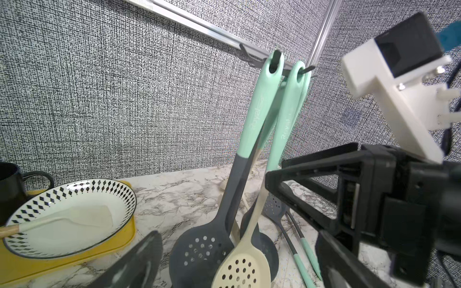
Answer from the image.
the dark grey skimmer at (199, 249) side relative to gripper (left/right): left
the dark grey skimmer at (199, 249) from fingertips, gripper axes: 53 mm to the left, 146 mm down, 86 mm forward
